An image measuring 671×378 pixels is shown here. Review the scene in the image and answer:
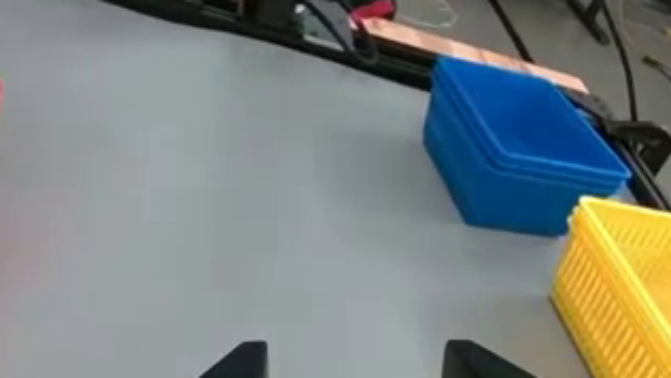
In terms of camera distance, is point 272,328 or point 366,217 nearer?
point 272,328

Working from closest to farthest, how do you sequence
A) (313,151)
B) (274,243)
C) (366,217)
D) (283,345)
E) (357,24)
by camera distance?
(283,345)
(274,243)
(366,217)
(313,151)
(357,24)

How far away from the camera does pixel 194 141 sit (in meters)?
0.498

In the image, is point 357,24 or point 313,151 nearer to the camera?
point 313,151

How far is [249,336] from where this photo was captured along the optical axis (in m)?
0.359

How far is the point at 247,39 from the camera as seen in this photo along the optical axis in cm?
67.4

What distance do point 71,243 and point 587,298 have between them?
0.310m

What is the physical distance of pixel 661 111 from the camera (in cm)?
357.2

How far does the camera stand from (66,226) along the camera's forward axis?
385 mm

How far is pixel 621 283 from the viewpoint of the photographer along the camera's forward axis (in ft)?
1.312

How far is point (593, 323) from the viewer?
1.398 feet

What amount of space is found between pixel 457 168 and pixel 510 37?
10.063 ft

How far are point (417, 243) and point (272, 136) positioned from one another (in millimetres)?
142

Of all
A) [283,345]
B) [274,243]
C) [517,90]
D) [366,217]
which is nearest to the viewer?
[283,345]

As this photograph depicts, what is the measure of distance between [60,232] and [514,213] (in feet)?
1.035

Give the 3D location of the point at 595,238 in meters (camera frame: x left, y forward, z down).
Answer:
(-0.159, 0.429, 0.031)

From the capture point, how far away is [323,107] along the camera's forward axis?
0.608 m

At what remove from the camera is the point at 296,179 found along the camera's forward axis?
0.500 meters

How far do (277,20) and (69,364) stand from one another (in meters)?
0.442

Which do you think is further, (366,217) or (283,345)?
(366,217)

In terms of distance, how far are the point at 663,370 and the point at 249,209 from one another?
259mm

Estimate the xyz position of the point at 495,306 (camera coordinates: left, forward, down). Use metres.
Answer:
(-0.103, 0.447, 0.076)

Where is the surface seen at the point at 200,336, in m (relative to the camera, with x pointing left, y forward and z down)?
(0.069, 0.348, 0.076)
